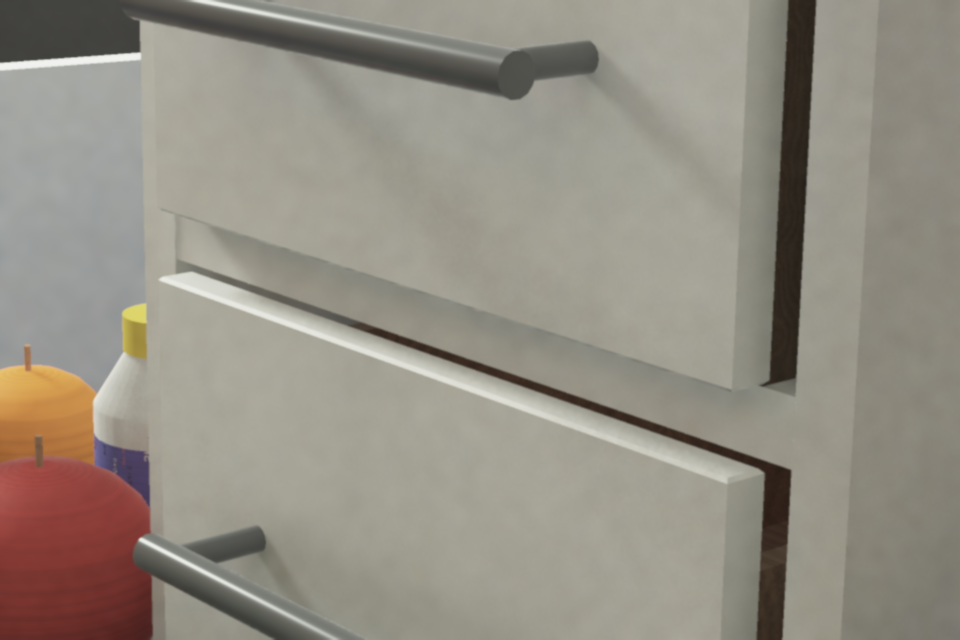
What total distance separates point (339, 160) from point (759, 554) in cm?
15.9

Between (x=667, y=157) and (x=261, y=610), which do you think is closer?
(x=667, y=157)

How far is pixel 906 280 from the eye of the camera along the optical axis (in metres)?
0.511

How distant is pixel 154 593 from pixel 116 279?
21.50 inches

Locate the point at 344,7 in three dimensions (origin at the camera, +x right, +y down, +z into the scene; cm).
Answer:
(-3.5, -8.0, 60.6)

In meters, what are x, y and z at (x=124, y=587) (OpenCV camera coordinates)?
(-0.112, 0.085, 0.749)

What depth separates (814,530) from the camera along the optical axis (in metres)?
0.524

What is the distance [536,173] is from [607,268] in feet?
0.102

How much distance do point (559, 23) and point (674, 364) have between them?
0.083 metres

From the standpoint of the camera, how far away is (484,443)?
1.935 feet

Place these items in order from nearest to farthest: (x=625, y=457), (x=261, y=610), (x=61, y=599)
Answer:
(x=625, y=457) → (x=261, y=610) → (x=61, y=599)

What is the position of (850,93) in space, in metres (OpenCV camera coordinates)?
(0.078, -0.047, 0.496)

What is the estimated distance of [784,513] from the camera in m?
0.889

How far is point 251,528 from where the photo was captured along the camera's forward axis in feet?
2.207

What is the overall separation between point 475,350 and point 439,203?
42mm

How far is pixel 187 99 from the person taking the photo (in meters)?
0.668

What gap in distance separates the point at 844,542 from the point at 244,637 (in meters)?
0.231

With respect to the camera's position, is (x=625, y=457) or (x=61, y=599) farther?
(x=61, y=599)

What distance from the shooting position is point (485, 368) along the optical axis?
77.4 cm

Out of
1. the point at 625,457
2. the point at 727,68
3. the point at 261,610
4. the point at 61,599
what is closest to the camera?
the point at 727,68

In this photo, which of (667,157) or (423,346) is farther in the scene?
(423,346)

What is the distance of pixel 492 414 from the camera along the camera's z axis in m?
0.586

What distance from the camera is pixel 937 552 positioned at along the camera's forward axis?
54.0 cm
